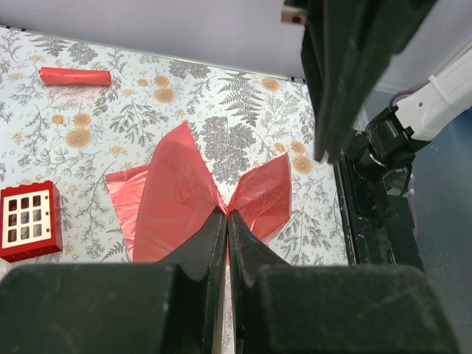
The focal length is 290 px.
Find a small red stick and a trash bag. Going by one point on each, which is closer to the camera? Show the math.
Small red stick: at (74, 76), depth ≈ 52.9 cm
Trash bag: at (173, 195), depth ≈ 14.8 cm
Compare the depths: 14.8 < 52.9
Closer: trash bag
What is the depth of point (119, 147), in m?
0.497
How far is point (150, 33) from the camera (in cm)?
63.2
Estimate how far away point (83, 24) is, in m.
0.618
